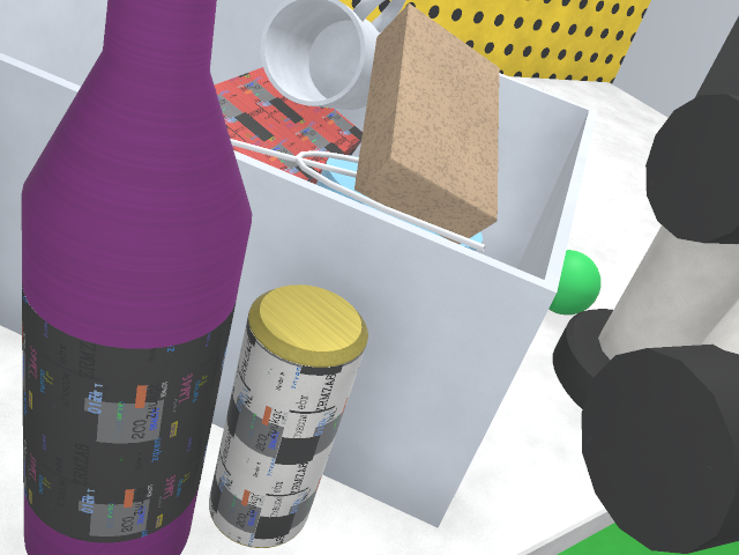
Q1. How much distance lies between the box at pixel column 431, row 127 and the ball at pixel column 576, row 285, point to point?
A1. Roughly 0.242 m.

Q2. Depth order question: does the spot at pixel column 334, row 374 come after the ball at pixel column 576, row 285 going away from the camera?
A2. No.

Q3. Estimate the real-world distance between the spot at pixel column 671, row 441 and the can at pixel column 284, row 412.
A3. Roughly 0.170 m.

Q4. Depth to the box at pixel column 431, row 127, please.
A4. Roughly 0.408 m.

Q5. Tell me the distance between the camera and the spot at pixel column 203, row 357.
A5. Roughly 0.268 m.

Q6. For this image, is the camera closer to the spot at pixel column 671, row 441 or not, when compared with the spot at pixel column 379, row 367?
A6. Yes.

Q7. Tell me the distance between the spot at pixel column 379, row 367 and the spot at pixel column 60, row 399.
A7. Roughly 0.154 m.

